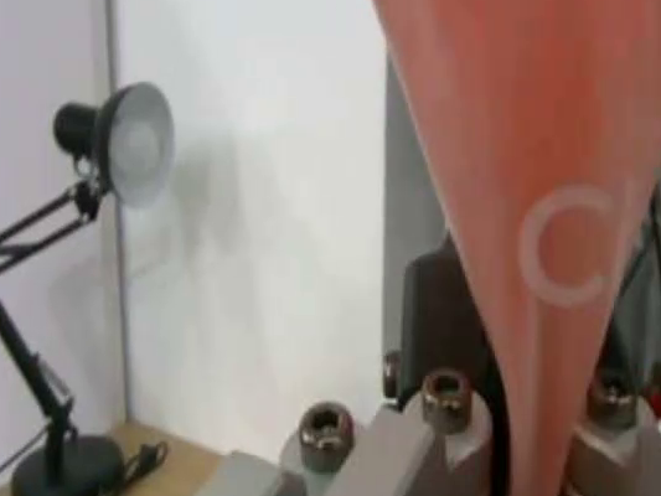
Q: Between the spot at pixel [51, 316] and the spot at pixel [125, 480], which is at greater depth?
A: the spot at pixel [51, 316]
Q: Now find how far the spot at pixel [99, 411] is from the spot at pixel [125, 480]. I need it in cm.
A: 24.6 cm
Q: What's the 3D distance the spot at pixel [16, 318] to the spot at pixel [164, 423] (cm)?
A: 33.4 cm
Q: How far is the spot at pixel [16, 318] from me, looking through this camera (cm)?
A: 123.4 cm
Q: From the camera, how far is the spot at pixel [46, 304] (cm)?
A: 119.5 cm
